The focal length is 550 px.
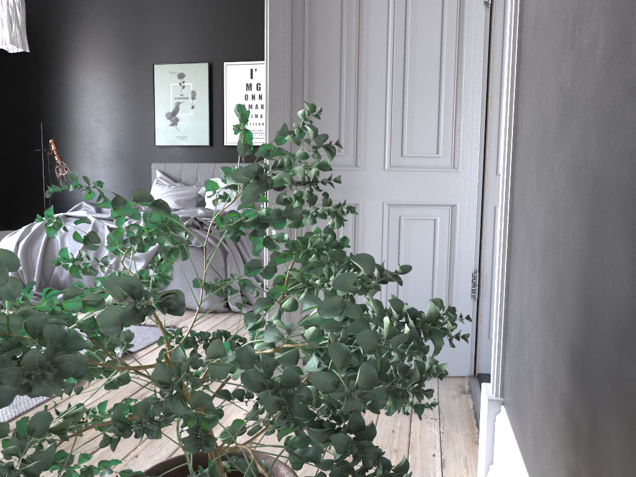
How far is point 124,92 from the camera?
7.43 metres

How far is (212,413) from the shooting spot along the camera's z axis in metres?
0.96

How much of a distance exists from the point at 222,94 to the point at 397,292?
5.10 m

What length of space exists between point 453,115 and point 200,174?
4947 mm

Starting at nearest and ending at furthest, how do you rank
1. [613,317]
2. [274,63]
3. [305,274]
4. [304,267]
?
1. [613,317]
2. [305,274]
3. [304,267]
4. [274,63]

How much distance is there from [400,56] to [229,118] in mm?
4764

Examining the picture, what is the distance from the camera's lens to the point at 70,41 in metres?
7.51

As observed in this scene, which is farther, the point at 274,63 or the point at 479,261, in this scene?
the point at 479,261

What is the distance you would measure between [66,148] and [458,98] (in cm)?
654

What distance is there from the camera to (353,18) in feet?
8.71

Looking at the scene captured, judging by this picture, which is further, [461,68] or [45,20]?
[45,20]

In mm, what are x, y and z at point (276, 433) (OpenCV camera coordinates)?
(-166, 728, 2176)

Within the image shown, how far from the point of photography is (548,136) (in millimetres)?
1152

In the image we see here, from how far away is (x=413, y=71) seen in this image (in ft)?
8.86

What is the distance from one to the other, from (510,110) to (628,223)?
100cm

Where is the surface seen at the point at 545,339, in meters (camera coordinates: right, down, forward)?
(0.46, 0.18, 1.11)

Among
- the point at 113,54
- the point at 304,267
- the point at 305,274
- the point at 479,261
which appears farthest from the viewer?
the point at 113,54

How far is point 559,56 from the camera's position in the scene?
3.53 feet

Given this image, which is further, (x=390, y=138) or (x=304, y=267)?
(x=390, y=138)

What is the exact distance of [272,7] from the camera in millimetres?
2607

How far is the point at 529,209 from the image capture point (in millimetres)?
1336

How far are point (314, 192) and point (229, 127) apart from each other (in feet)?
15.6

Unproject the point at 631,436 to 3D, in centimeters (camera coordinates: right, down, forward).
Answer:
(37, 22, 64)
